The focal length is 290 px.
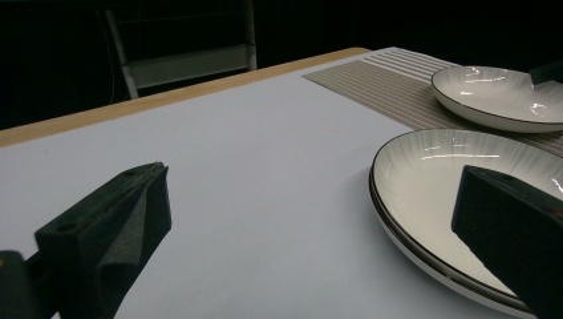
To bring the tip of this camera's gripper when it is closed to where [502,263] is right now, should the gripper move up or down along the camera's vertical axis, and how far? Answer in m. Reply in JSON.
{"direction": "down", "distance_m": 0.020}

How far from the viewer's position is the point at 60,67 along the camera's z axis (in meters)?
1.346

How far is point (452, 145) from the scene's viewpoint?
284mm

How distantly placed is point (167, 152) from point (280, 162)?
127 millimetres

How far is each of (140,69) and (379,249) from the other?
1.664 m

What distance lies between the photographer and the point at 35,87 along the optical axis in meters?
1.325

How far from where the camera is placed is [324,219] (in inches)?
9.49

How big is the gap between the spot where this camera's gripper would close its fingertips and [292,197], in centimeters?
15.3

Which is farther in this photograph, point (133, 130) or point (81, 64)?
point (81, 64)

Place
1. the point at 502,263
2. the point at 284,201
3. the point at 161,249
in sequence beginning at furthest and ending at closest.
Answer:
the point at 284,201, the point at 161,249, the point at 502,263

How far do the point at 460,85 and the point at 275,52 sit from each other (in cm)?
171.4

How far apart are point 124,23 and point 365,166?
5.021 ft

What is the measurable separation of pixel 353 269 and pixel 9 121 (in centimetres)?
175.4

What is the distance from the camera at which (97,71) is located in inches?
57.02

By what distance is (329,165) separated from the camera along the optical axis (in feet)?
0.992

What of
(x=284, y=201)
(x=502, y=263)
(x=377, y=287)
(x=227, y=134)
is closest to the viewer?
(x=502, y=263)

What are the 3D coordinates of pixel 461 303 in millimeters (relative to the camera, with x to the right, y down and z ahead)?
(115, 92, 183)

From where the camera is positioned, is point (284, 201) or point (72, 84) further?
point (72, 84)

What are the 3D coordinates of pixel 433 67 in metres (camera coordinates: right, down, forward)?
(0.289, -0.177, 0.546)

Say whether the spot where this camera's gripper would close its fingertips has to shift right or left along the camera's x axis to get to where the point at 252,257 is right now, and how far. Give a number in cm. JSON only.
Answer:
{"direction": "left", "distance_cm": 3.1}

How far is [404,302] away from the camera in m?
0.184

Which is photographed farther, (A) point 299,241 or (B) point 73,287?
(A) point 299,241

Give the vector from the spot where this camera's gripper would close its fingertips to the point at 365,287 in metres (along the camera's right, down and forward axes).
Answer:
(0.047, 0.078, 0.078)

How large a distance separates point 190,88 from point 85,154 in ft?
0.688

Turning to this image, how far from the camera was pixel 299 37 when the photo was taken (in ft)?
6.146

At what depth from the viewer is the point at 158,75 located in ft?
5.284

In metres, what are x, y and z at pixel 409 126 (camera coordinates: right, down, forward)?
(0.163, -0.042, 0.367)
